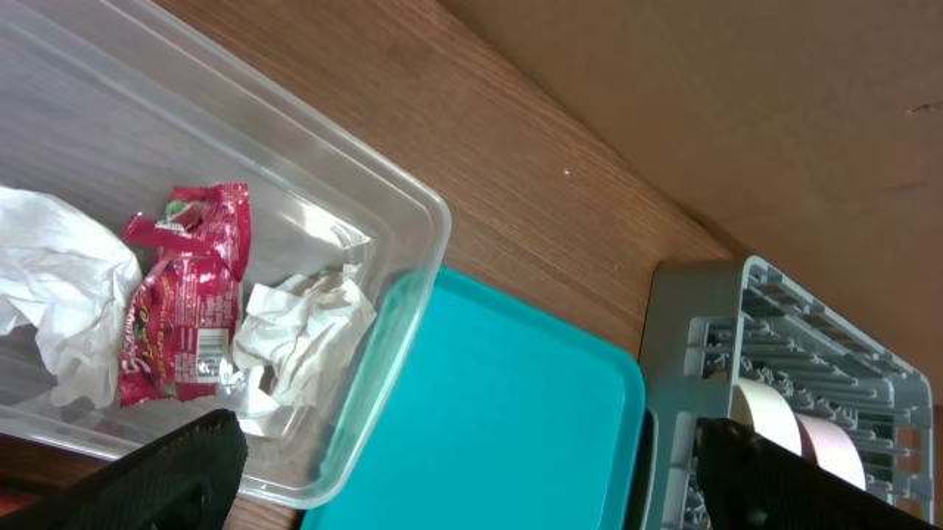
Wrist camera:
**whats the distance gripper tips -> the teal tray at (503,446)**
34.3 centimeters.

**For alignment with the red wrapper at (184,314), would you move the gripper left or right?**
Left.

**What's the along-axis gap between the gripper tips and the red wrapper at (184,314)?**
17.3 centimeters.

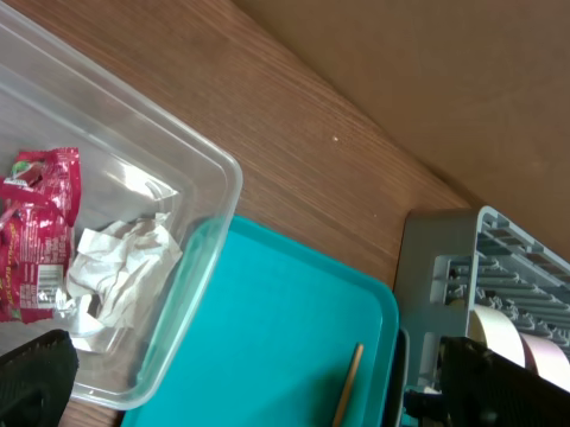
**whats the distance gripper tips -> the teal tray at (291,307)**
34.0 centimeters.

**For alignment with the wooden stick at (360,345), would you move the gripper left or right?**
Right.

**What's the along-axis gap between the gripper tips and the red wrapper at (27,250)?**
17.3 centimeters.

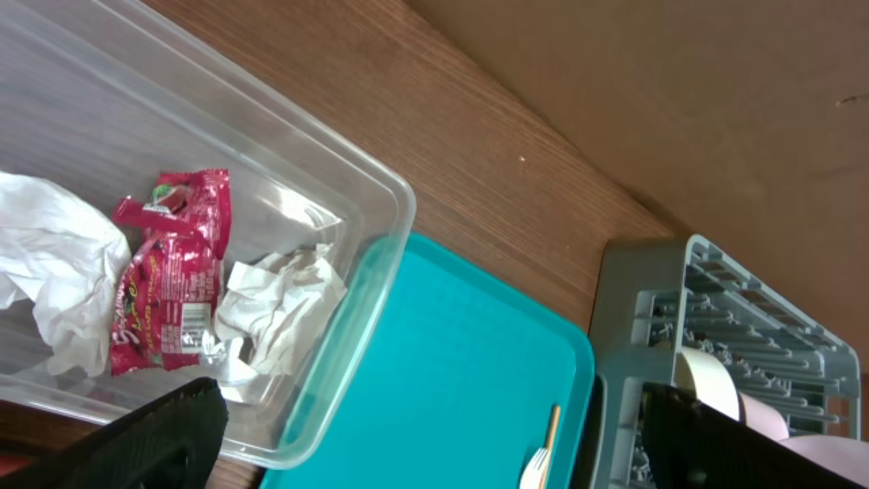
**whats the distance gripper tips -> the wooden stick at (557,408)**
42.2 centimeters.

